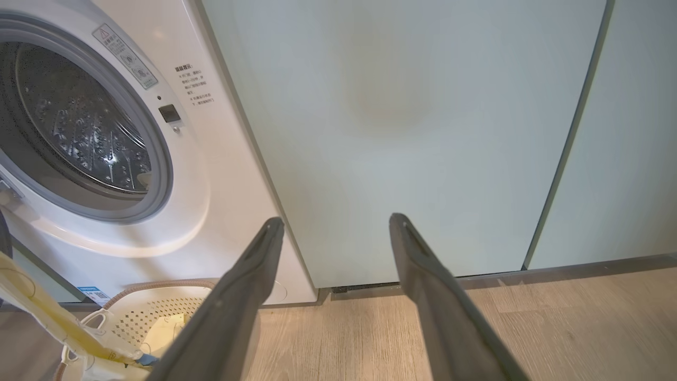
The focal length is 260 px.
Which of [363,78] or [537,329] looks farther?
[537,329]

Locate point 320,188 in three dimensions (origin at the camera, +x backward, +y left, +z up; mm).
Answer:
(-391, 27, 5)

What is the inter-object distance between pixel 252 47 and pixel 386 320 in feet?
1.79

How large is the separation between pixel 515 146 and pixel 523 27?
0.14m

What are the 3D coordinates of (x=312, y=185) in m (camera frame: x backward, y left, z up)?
(-0.388, 0.039, 0.009)

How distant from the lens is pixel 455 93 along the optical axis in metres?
0.30

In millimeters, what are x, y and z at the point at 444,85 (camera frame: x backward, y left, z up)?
(-299, -123, 124)

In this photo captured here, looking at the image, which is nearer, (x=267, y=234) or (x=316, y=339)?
(x=267, y=234)

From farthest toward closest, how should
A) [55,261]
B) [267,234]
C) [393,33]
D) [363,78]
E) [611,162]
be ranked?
1. [55,261]
2. [611,162]
3. [363,78]
4. [393,33]
5. [267,234]

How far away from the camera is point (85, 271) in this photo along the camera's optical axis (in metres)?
0.55

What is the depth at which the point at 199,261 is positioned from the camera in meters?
0.51

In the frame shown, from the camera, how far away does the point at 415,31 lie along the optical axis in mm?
267

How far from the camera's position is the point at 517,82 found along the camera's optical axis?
0.30 meters

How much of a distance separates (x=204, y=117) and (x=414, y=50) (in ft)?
0.88

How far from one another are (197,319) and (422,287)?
6.1 centimetres

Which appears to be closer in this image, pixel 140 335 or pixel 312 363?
pixel 312 363

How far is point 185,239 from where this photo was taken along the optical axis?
477 millimetres

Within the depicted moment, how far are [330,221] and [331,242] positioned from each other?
0.05 m

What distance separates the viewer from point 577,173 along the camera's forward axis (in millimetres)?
365

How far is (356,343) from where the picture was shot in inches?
20.54

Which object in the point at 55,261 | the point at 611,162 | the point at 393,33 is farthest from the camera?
the point at 55,261

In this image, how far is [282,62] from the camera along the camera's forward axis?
0.29m

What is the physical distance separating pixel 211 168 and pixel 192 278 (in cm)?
30.1
